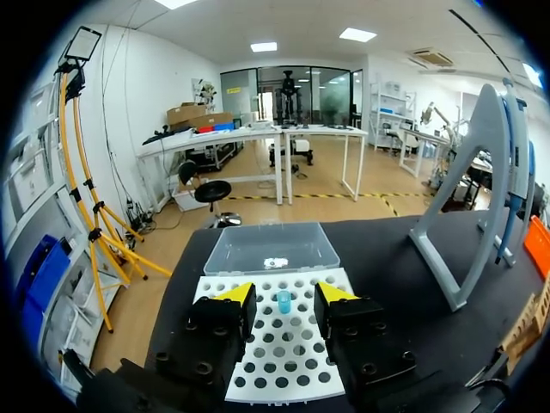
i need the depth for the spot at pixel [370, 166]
around 280.4 cm
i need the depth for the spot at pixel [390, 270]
around 21.7 cm
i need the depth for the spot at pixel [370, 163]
around 291.8 cm
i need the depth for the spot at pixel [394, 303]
around 17.4 cm
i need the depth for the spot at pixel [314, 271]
around 15.1 cm
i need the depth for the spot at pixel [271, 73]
around 416.3 cm
